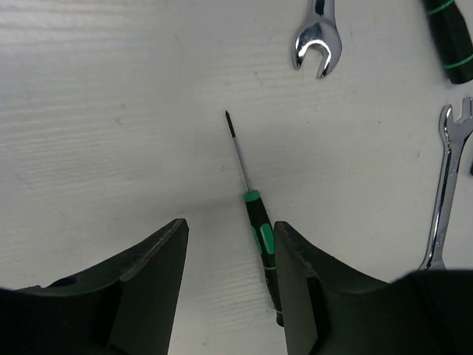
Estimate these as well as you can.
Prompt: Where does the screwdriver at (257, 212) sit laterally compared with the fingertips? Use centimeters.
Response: 1.5 centimeters right.

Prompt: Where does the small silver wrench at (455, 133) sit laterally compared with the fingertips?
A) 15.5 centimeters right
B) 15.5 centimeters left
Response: A

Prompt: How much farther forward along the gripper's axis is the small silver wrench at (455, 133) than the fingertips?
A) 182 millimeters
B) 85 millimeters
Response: B

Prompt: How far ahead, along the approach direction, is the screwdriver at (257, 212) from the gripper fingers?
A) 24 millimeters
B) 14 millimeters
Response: A

